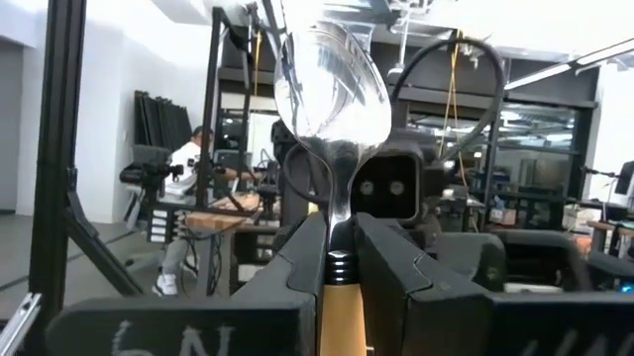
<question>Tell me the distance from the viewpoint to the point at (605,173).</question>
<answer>367.7 cm</answer>
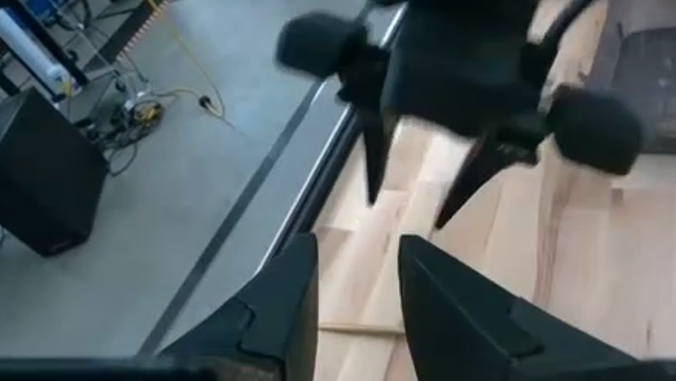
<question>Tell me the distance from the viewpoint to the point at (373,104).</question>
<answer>26.8 cm</answer>
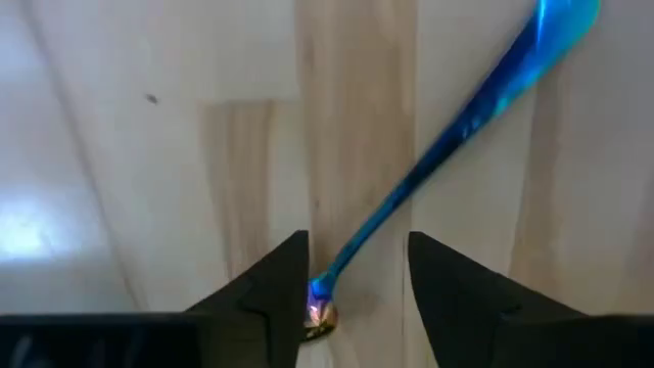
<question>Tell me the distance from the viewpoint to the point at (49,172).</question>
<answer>14.6 cm</answer>
